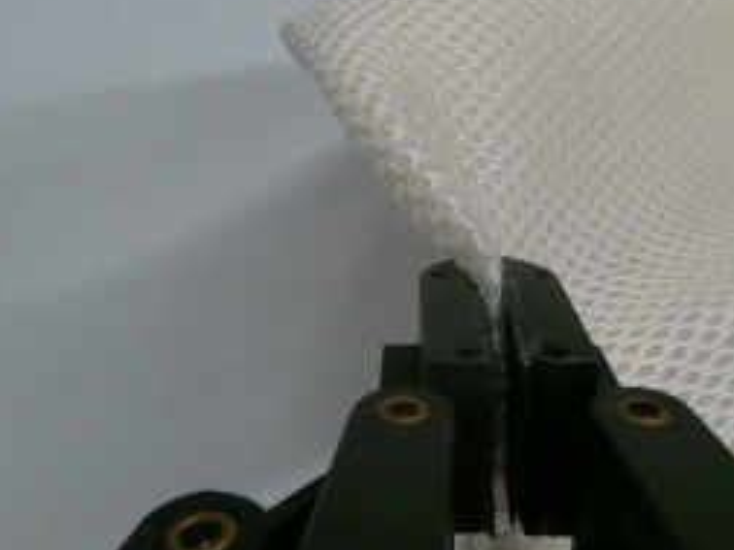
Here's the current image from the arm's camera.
Question: Give me the depth of the spot at x=383, y=420. I need it in cm. Tell me briefly.
Answer: 7.3 cm from the camera.

Question: Give me the depth of the spot at x=348, y=277. I need it in cm. Tell me briefly.
Answer: 22.3 cm from the camera.

Question: Give me the depth of the spot at x=71, y=196. I need it in cm. Tell me briefly.
Answer: 20.8 cm from the camera.

Question: Give me the depth of the spot at x=225, y=475. I need it in cm. Tell me briefly.
Answer: 18.2 cm from the camera.

Question: Give me the depth of the spot at x=83, y=82. I need it in cm. Tell me briefly.
Answer: 22.9 cm from the camera.

Question: Give me the depth of the spot at x=295, y=260. I need it in cm. Tell me briefly.
Answer: 22.0 cm from the camera.

Question: What's the distance to the spot at x=659, y=487 from the camera position (cm)? Tell me briefly.
Answer: Close to 5.8 cm.

